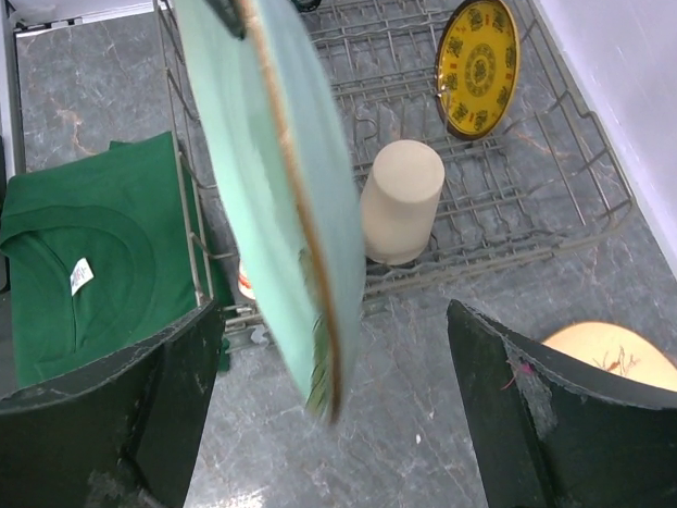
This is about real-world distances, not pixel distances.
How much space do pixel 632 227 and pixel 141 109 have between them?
618 millimetres

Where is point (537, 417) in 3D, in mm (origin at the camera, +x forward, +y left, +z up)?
(84, -40, -32)

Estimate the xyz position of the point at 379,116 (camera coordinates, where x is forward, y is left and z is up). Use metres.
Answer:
(0.535, -0.052, 0.173)

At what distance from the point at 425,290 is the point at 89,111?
45.8cm

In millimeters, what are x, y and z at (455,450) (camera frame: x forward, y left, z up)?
(425, -118, -198)

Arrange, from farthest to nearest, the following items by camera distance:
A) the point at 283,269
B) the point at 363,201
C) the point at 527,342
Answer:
the point at 363,201, the point at 283,269, the point at 527,342

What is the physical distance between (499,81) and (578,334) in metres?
0.281

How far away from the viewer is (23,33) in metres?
0.548

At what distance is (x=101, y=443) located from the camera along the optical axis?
0.074 meters

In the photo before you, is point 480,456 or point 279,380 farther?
point 279,380

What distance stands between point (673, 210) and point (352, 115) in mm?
405

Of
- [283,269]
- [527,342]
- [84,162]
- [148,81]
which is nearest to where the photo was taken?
[527,342]

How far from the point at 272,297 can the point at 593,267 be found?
1.408 feet

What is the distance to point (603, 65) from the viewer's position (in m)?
0.548

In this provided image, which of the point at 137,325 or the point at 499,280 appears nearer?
the point at 137,325

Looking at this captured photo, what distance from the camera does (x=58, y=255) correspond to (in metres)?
0.442

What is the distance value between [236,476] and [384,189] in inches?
12.06

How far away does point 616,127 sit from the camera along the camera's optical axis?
1.803 feet

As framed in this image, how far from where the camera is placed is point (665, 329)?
474 mm

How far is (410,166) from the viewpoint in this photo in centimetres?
35.8

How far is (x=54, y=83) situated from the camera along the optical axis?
52.7 cm

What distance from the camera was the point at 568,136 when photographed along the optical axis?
54.3cm

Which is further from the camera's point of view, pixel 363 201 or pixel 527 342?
pixel 363 201
